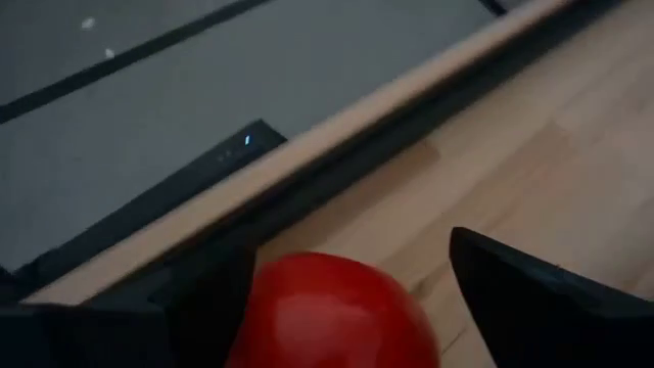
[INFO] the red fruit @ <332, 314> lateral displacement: left: 0.9 cm
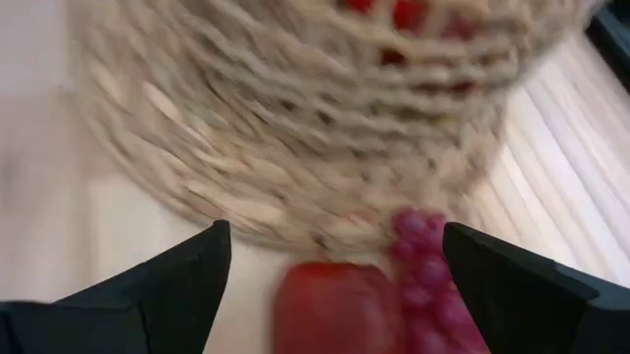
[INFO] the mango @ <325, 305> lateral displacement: left: 0.5 cm
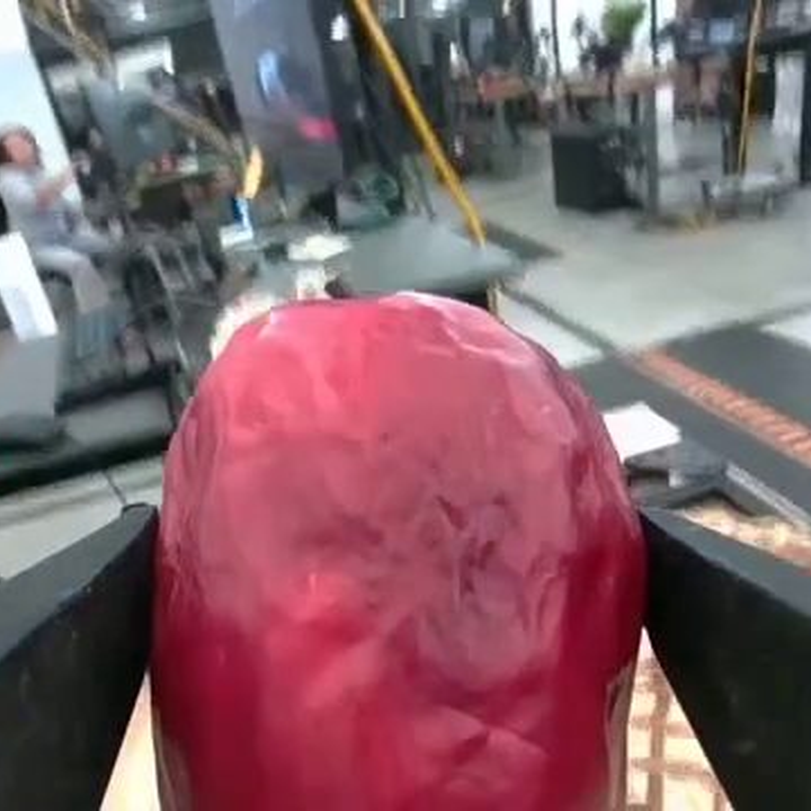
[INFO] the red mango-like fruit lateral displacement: left: 0.4 cm
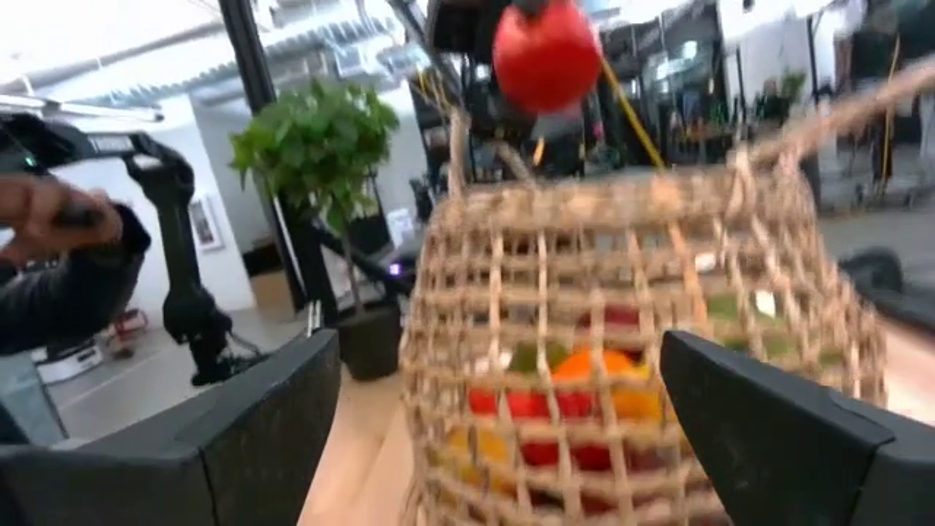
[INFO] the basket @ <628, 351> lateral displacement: right: 7.0 cm
